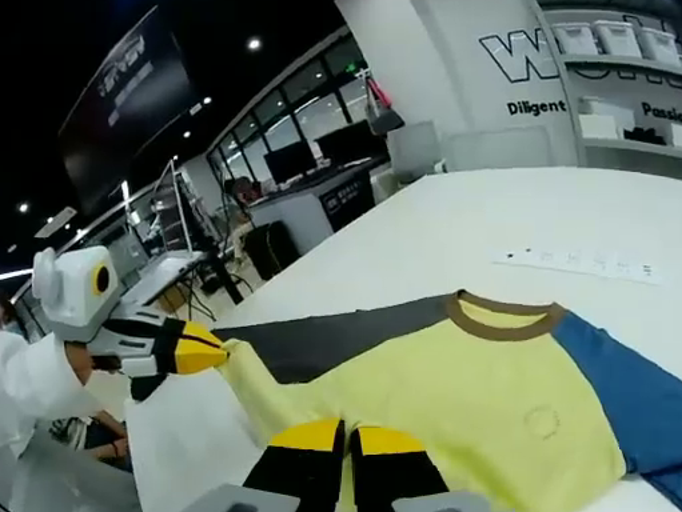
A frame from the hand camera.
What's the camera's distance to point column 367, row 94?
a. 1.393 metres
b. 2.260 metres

b

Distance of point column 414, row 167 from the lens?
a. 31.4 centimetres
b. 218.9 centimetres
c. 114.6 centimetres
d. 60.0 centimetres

b

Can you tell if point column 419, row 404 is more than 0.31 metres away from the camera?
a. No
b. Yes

a

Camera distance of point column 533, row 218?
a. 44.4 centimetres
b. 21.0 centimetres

a

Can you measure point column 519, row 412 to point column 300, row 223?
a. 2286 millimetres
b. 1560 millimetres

a

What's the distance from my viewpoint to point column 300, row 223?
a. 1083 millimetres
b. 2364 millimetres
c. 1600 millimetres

b

